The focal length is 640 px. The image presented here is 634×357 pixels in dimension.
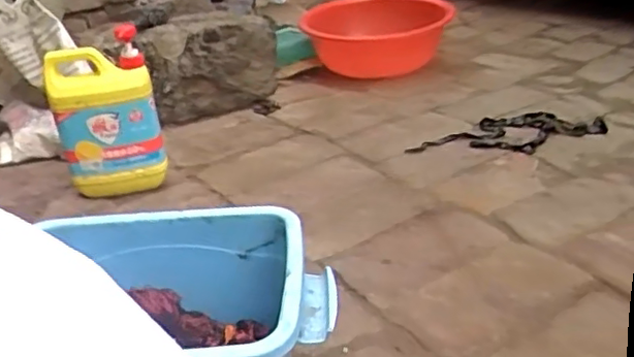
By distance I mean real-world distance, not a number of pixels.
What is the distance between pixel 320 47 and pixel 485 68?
34.9 cm

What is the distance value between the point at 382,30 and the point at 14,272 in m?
1.23

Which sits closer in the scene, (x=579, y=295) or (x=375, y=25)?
(x=579, y=295)

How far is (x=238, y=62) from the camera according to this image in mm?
1214

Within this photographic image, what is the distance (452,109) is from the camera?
1.16 m

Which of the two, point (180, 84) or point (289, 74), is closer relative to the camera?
point (180, 84)

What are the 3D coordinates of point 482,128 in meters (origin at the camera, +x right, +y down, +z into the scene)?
(0.276, -0.083, 1.061)

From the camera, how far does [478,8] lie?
5.730 feet

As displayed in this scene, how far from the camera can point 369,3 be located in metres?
1.45

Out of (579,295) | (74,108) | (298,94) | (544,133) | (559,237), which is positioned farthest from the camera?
(298,94)

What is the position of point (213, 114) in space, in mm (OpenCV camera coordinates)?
(-201, -125, 1234)

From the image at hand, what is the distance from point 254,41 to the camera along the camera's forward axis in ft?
3.99

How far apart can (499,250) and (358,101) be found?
571 mm

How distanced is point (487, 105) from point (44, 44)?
77.7 centimetres

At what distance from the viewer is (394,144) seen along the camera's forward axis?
1.07m

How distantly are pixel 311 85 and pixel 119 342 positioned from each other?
4.069 ft

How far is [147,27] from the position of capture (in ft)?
3.85

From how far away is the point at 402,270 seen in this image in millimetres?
749

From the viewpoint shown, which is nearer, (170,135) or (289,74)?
(170,135)

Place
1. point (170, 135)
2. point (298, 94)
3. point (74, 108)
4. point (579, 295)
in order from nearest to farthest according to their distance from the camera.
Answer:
point (579, 295) → point (74, 108) → point (170, 135) → point (298, 94)

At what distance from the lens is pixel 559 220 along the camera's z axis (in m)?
0.82

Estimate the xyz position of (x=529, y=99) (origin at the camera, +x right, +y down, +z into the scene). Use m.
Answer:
(0.391, -0.146, 1.176)

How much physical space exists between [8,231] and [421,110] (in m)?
1.02
